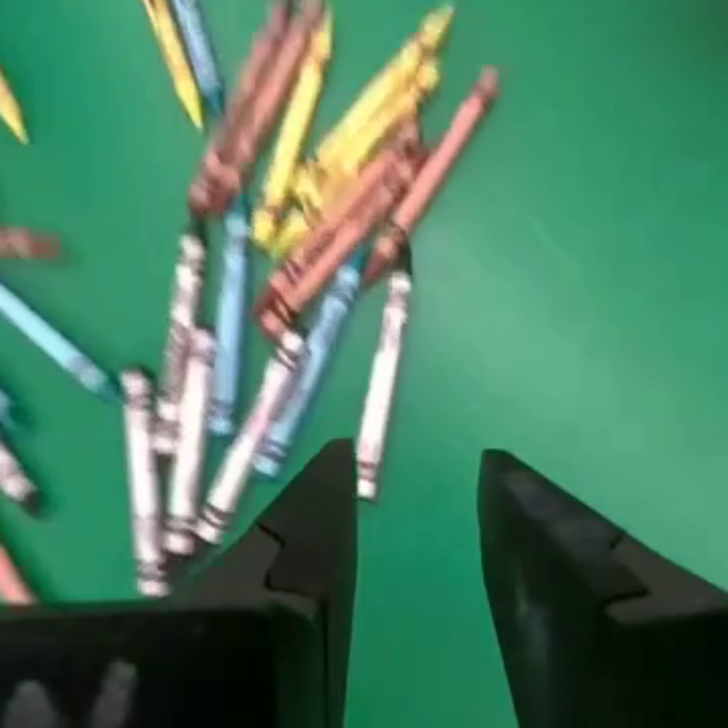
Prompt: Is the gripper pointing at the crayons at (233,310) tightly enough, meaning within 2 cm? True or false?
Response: False.

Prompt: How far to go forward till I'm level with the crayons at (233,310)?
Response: Approximately 15.2 cm.

